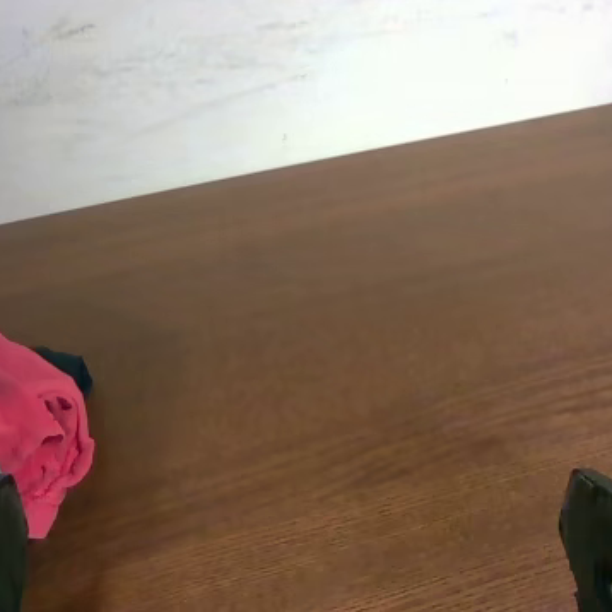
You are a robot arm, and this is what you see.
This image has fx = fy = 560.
- Does the red garment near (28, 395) lie on the left-hand or right-hand side of the gripper?
a: right
b: left
- b
- Looking down the gripper's axis, how far ahead of the tips is the red garment?
a: 6.0 in
b: 15.2 in
c: 9.6 in
d: 24.0 in
- a
